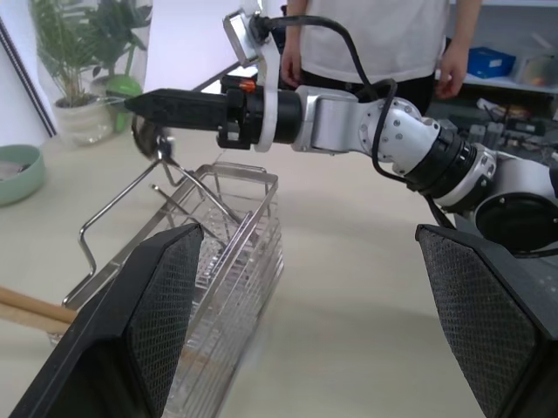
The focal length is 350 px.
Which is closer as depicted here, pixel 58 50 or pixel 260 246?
pixel 260 246

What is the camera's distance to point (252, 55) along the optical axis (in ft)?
0.887

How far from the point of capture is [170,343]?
0.074m

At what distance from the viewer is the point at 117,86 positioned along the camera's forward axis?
2.170 ft

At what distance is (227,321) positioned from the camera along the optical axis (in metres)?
0.312

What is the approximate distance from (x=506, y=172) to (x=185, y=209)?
27.7cm

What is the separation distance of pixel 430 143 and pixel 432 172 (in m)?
0.025

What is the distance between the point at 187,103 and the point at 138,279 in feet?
0.755

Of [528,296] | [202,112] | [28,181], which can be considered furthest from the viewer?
[28,181]

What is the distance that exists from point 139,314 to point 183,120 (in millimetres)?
240

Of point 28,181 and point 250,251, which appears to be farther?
point 28,181

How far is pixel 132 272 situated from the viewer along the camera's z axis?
0.069 m

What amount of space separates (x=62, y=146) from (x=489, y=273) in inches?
30.74

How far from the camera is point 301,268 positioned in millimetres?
402

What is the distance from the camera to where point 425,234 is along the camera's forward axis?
0.324ft

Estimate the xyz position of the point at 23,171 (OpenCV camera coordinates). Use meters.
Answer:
(-0.402, -0.065, 0.540)

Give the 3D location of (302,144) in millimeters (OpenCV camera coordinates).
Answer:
(22, -60, 304)

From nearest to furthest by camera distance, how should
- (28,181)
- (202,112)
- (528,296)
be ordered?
(528,296) < (202,112) < (28,181)

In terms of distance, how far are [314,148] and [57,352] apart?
27.6 cm

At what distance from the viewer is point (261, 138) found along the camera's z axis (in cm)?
29.4

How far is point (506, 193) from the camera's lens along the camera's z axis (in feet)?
0.887

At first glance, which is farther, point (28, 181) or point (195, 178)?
point (28, 181)

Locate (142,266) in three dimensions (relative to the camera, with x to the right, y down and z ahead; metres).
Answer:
(-0.028, 0.011, 0.070)
